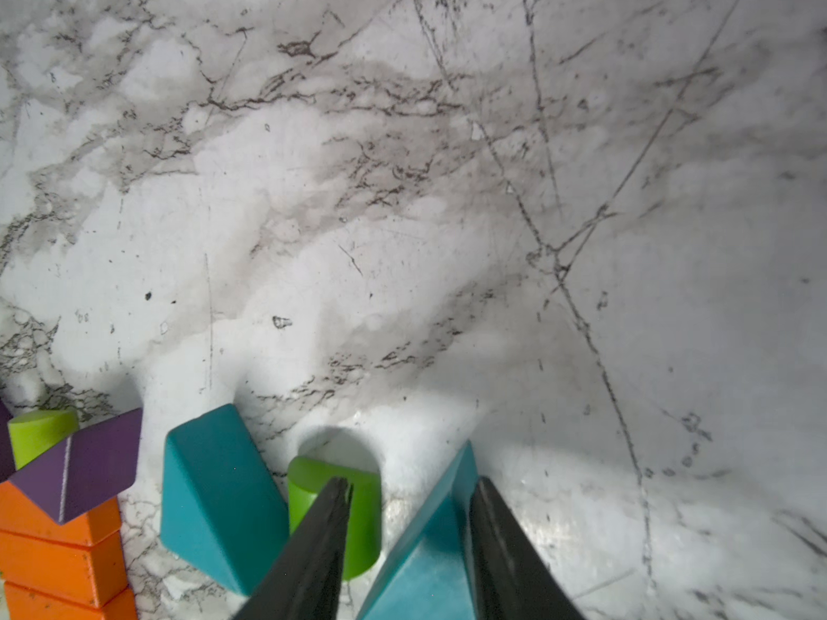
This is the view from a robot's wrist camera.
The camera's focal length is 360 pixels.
The horizontal direction the teal triangle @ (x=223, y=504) must move in the image to reach the orange block @ (x=74, y=572) is left.
Gripper direction (vertical, image) to get away from the orange block @ (x=74, y=572): up.
Which way the green stub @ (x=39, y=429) moves to reach the teal triangle, left or right in the image: right.
Along the image's vertical axis, the orange block @ (x=74, y=572) is displaced from the green stub in this direction: down.
